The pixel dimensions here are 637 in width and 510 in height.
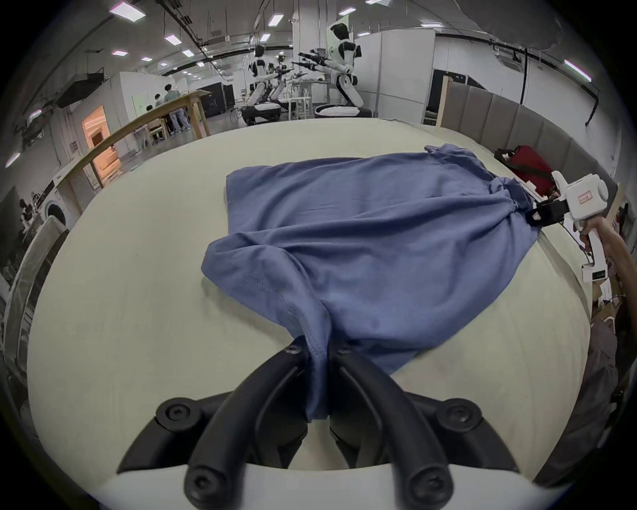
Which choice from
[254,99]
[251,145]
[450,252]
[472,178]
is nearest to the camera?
[450,252]

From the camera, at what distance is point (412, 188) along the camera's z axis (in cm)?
22.3

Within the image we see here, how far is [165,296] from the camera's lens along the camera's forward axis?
140 millimetres

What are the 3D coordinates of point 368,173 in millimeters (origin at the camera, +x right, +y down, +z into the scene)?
(69, -115, 243)

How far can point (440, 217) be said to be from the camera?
19.3 centimetres

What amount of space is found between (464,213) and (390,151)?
0.260 meters

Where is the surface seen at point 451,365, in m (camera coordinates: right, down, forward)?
(0.099, 0.082, 0.102)

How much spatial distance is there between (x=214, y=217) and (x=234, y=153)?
27.9 centimetres

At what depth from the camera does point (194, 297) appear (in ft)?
0.464

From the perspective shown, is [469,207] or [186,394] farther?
[469,207]

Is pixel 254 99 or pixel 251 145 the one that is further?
pixel 254 99

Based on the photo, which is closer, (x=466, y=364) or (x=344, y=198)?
(x=466, y=364)

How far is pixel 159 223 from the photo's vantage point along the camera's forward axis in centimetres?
21.7

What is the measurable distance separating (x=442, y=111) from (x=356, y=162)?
1157 mm

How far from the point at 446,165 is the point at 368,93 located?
3470 millimetres

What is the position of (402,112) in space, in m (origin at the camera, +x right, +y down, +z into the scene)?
(1.258, -2.145, 2.104)

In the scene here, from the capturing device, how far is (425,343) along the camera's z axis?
119 mm

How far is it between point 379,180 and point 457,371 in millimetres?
230

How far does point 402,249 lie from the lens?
170mm

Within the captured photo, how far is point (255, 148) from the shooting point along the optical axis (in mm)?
400

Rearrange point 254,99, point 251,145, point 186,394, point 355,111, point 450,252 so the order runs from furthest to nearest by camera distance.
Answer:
point 254,99, point 355,111, point 251,145, point 450,252, point 186,394

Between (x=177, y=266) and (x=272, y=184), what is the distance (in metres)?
0.150

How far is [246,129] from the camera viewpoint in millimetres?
612
